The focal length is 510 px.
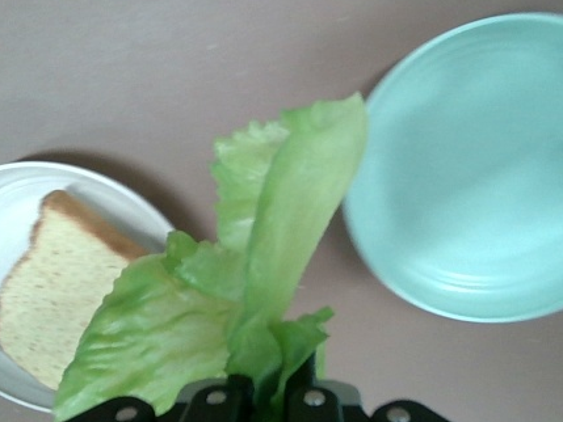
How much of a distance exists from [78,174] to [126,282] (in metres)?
0.186

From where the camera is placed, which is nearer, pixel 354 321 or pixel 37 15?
pixel 37 15

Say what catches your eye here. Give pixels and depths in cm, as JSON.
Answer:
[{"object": "leaf", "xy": [246, 279], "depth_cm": 14.8}]

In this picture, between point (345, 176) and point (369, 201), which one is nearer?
point (345, 176)

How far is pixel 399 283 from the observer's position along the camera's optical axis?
336 millimetres

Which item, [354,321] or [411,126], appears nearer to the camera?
[411,126]

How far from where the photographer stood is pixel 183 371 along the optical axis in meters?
0.159

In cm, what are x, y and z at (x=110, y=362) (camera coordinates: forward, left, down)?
(16.4, 5.3, 4.7)

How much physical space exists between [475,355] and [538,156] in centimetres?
16.0

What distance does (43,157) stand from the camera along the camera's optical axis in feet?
1.148

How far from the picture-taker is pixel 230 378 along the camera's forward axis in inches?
5.26

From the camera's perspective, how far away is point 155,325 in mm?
159

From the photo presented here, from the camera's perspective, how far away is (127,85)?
0.326m

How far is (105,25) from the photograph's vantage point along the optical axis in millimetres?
313

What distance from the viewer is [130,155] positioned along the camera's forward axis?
34.3cm

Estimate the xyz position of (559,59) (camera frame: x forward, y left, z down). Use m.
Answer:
(0.284, -0.165, -0.089)

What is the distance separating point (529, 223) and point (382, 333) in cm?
13.2

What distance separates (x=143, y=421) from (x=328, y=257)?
252 millimetres
